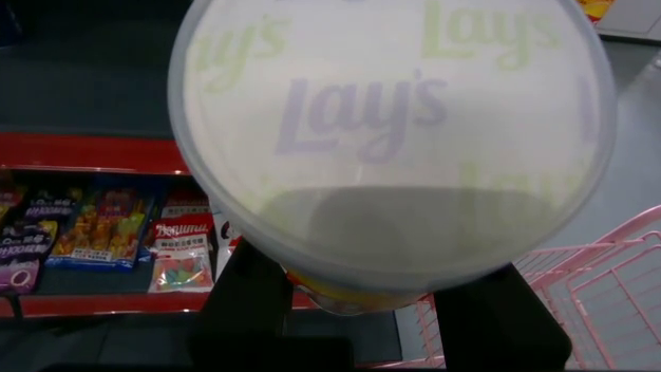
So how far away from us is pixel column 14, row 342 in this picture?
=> Roughly 95.8cm.
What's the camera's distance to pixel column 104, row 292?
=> I'd say 69.0cm.
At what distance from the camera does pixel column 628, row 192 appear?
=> Looks like 169.2cm.
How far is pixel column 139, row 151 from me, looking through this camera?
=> 39.3cm or so.
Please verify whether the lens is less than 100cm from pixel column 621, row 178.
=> No
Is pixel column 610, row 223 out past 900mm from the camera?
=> Yes
